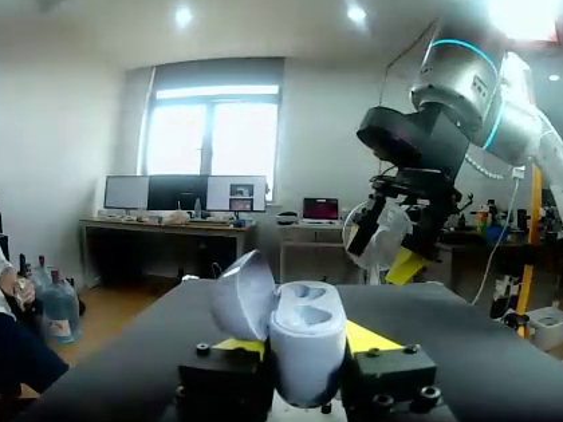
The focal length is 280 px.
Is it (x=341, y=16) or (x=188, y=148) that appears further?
(x=188, y=148)

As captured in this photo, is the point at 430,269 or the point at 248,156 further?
the point at 248,156

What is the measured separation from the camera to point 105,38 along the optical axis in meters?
2.064

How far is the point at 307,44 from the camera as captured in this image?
2.535m

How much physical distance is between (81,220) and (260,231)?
185.5 centimetres

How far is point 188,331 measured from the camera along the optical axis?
410 millimetres

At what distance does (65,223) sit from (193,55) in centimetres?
218.1

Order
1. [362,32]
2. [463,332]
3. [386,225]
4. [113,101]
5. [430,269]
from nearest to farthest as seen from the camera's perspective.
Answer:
[463,332]
[386,225]
[430,269]
[362,32]
[113,101]

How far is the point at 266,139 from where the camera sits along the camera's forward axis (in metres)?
2.937

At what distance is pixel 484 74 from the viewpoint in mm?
222

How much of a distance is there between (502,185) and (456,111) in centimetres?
323.7

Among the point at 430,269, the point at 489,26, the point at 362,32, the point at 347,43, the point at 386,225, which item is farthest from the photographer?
the point at 347,43

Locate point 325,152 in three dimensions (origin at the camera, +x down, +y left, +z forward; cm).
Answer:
(-60.6, -44.1, 282.8)

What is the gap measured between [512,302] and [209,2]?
10.489 ft

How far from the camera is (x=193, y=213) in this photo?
8.007 ft

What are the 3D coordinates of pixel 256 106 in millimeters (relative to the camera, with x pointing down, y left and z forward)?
(-1139, 284, 2933)

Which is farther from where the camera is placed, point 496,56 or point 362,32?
point 362,32

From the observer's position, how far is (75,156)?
2.183 meters

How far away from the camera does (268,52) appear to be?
8.881 feet

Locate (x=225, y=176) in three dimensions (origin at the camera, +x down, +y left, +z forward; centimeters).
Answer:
(-32.2, 51.7, 257.1)

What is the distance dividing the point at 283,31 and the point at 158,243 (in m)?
2.524

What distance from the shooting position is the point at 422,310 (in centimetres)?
49.9

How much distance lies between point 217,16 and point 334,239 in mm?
2294
